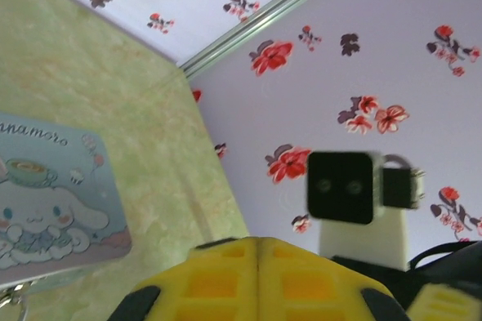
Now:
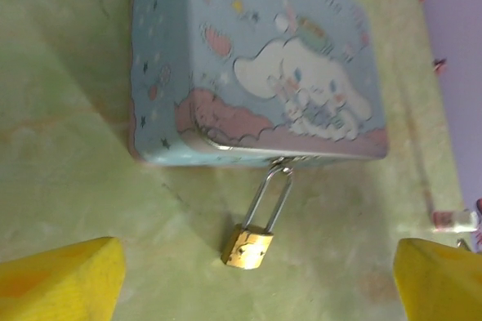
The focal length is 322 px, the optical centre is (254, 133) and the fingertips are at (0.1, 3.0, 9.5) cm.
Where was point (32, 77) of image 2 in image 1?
out of view
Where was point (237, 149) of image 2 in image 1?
out of view
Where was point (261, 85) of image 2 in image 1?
out of view
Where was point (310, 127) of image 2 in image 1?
[23, 257]
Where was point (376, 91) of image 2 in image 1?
[115, 200]
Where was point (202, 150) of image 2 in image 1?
out of view
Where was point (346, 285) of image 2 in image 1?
out of view
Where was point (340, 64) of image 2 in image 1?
[66, 189]
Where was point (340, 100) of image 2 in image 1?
[66, 220]
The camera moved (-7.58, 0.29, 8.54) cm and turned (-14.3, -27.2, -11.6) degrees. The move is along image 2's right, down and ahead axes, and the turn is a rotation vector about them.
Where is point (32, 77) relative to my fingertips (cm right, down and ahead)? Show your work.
In image 1: out of view, so can't triangulate
Estimated depth ≈ 16.0 cm
Right of the camera ≈ -11.2 cm
Down from the camera ≈ -2.8 cm
From the fingertips = (right, down, depth) - fingertips = (-11.2, -2.8, 16.0) - (0.1, 3.0, 9.5) = (-11.3, -5.8, 6.5) cm
Between the fingers? no
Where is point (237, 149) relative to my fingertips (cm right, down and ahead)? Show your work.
In image 1: out of view, so can't triangulate
Estimated depth ≈ 14.4 cm
Right of the camera = (x - centre x) * depth / focal length = (237 - 254) * 14.4 / 322 = -0.8 cm
Down from the camera = (y - centre y) * depth / focal length = (149 - 133) * 14.4 / 322 = 0.7 cm
From the fingertips = (right, down, depth) - fingertips = (-0.8, 0.7, 14.4) - (0.1, 3.0, 9.5) = (-0.9, -2.3, 4.9) cm
Between the fingers? no
